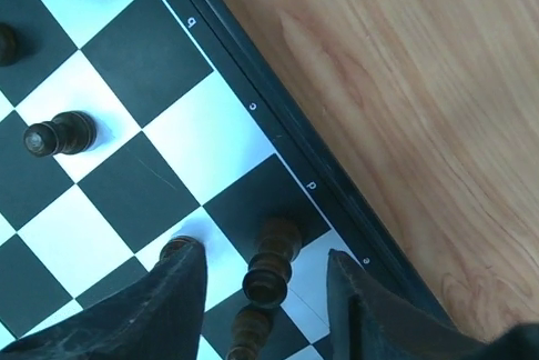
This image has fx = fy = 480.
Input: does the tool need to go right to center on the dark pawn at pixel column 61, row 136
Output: no
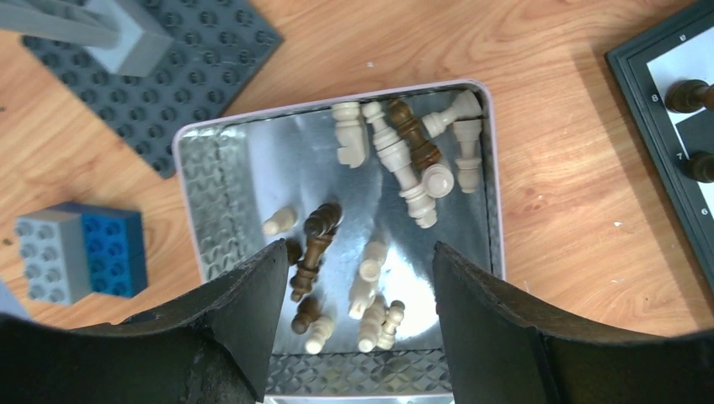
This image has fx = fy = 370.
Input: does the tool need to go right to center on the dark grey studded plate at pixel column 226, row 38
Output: no
